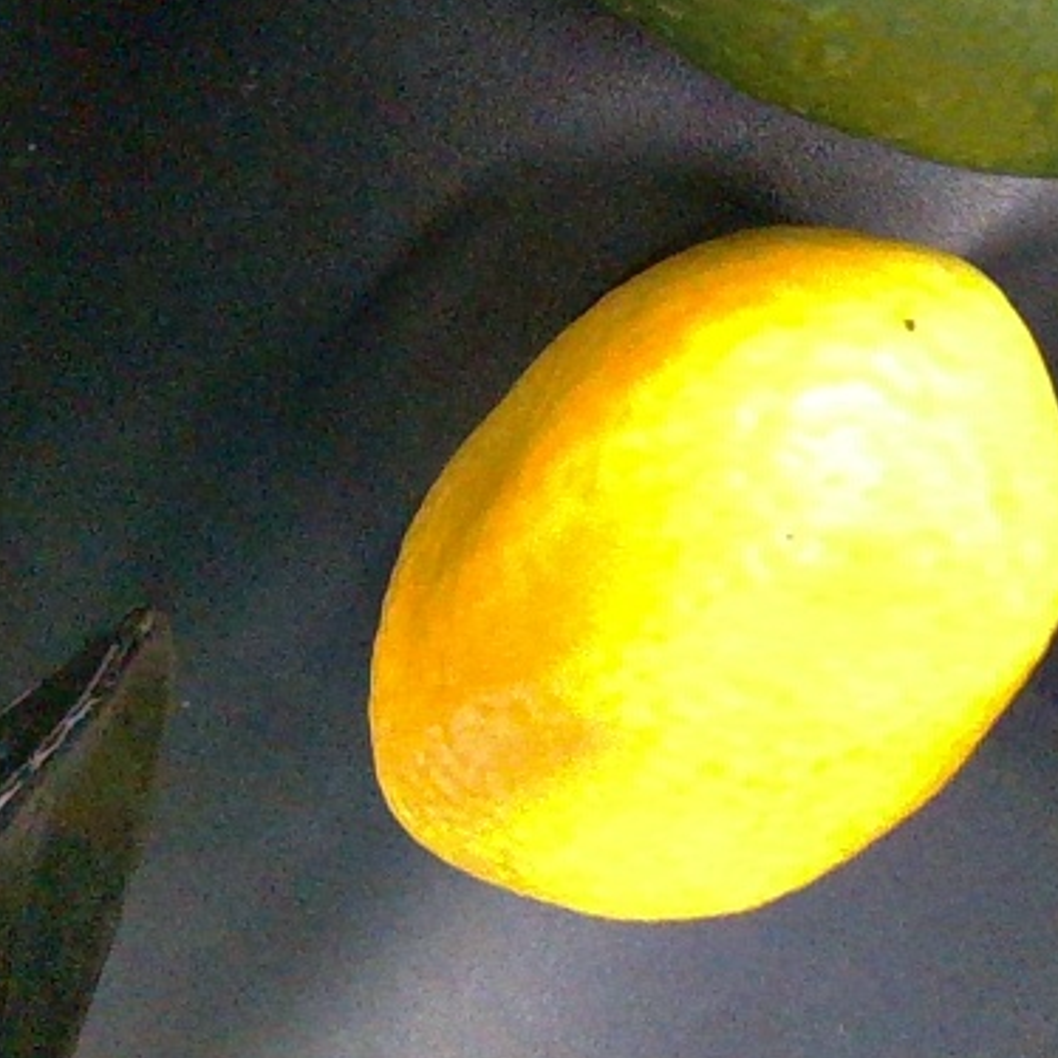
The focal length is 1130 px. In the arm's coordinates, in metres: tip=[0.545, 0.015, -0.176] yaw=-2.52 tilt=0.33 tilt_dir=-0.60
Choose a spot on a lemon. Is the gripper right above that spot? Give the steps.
Lemon: pixel (731, 572)
Spot straight below the gripper: (620, 653)
Gap right in the picture ≈ 0.008 m
Gap up in the picture ≈ 0.010 m
Picture right, in the arm's axes = (cos(yaw), sin(yaw)) = (cos(-2.52), sin(-2.52)) = (-0.813, -0.582)
Picture up, in the arm's axes = (-sin(yaw), cos(yaw)) = (0.582, -0.813)
Move = gap right × picture right + gap up × picture up = 0.008 × (-0.813, -0.582) + 0.010 × (0.582, -0.813) = (-0.001, -0.013) m
New position = tip + move = (0.545, 0.015) + (-0.001, -0.013) = (0.544, 0.002) m
Distance to move = √((-0.001)² + (-0.013)²) = 0.013 m
Lined up (within 0.02 m)? 0.013 < 0.02, so yes
